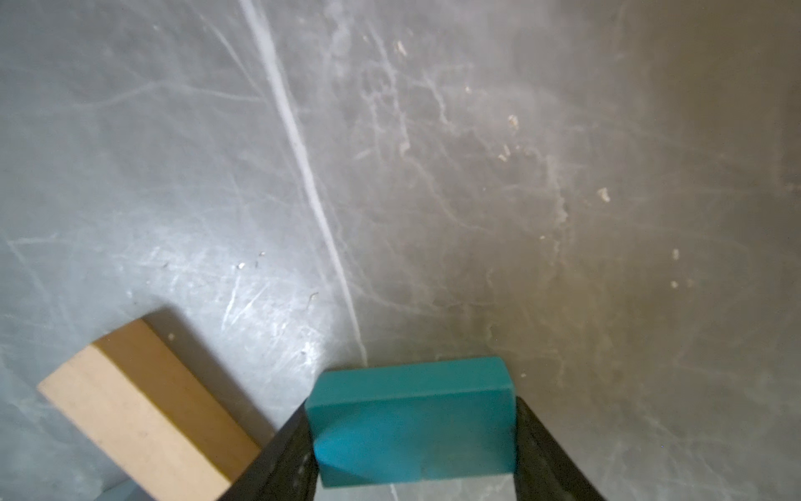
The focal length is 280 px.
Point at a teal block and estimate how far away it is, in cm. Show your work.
Position in the image: (421, 421)
Endpoints: (312, 431), (515, 413)
Size in pixels = √((515 − 312)² + (431 − 413)²) = 204 px
Real size ≈ 5.9 cm
Depth = focal length × real size ÷ size in pixels = 280 × 5.9 ÷ 204 = 8.1 cm
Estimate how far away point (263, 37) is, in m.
0.073
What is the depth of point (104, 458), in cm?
10.5
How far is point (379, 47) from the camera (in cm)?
7.4
